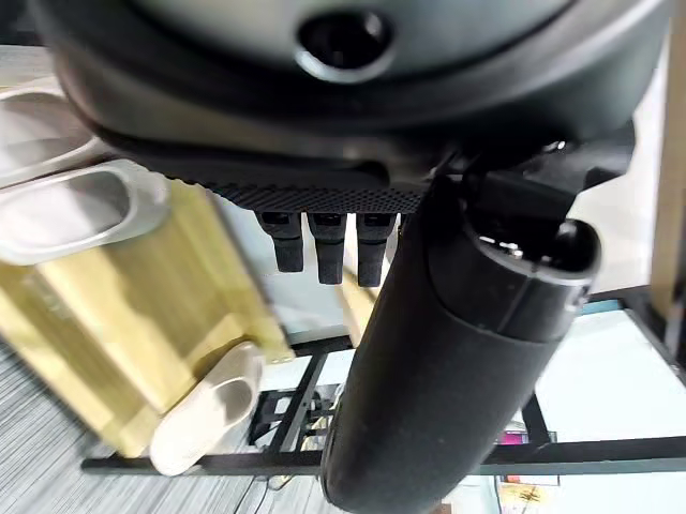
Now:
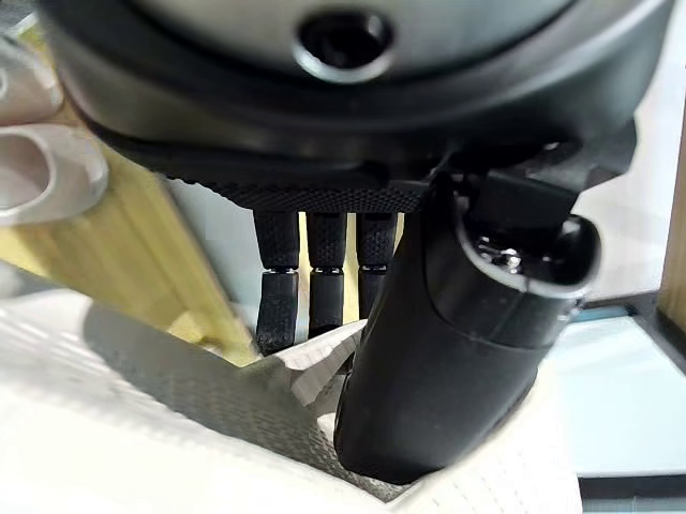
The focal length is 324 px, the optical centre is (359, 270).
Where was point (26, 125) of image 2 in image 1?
[108, 162]
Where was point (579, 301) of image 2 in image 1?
on the gripper
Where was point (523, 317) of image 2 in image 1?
on the gripper
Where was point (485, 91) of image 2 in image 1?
on the gripper
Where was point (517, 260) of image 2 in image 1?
on the gripper
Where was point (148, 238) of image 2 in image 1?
[198, 250]
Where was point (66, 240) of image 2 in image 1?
[140, 255]
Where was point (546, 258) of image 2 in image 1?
on the gripper
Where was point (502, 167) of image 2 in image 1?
on the gripper
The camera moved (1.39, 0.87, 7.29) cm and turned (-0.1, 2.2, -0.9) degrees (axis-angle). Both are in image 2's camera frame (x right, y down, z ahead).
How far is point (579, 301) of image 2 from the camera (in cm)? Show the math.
Same point in image 1: it moves with the camera, so can't triangulate
Estimated depth ~ 5.7 cm
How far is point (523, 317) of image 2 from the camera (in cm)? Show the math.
Same point in image 1: it moves with the camera, so can't triangulate
Estimated depth ~ 5.5 cm
